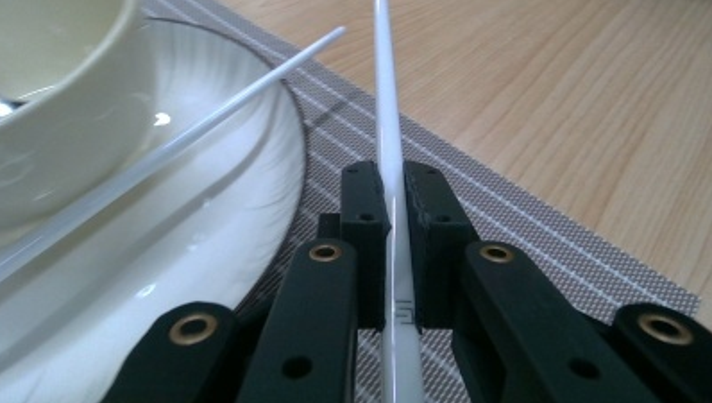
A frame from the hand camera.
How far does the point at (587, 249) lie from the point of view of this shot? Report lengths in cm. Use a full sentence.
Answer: The camera is separated from the point at (587, 249) by 16.3 centimeters.
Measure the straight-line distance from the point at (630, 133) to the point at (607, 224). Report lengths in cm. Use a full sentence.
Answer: distance from the point at (630, 133) to the point at (607, 224) is roughly 6.5 centimeters
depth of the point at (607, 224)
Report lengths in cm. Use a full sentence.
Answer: The distance from the camera to the point at (607, 224) is 17.0 centimeters.
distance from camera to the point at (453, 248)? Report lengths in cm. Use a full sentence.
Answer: The photo places the point at (453, 248) at a depth of 8.2 centimeters.
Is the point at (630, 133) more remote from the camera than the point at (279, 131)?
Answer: Yes.
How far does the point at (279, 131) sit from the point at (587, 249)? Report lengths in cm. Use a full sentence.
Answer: distance from the point at (587, 249) to the point at (279, 131) is roughly 14.1 centimeters
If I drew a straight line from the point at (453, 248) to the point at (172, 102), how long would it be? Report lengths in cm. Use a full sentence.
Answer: Measured in 3D, the distance from the point at (453, 248) to the point at (172, 102) is 16.7 centimeters.
